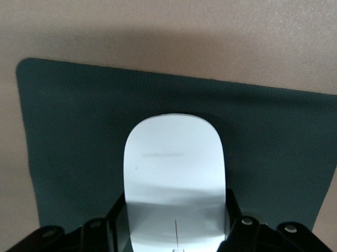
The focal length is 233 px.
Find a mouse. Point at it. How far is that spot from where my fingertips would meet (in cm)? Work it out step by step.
Where the fingertips would meet: pixel (178, 199), depth ≈ 16.4 cm
Mouse: pixel (174, 175), depth ≈ 13.9 cm
Forward = object depth - fingertip depth = 13.9 - 16.4 = -2.5 cm
Right of the fingertips ≈ -0.1 cm
Down from the fingertips ≈ -2.4 cm
Straight-line distance = √(forward² + right² + down²) = √((-2.5)² + (-0.1)² + (-2.4)²) = 3.5 cm
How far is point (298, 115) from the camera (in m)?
0.141
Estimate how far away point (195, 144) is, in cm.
13.7
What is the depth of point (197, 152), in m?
0.137
